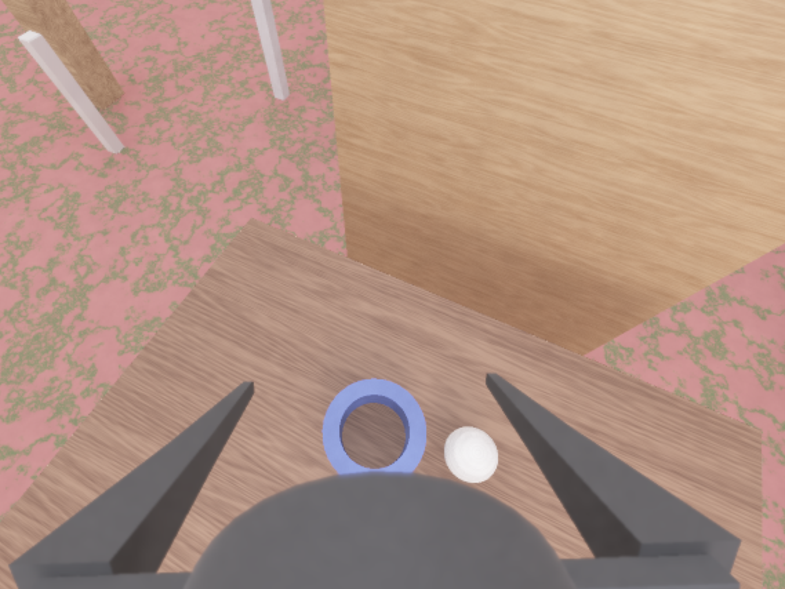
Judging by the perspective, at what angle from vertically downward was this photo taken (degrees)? 29
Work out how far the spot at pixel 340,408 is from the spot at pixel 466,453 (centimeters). 14.0
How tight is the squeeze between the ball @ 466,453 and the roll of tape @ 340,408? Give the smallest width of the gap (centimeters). 2.4
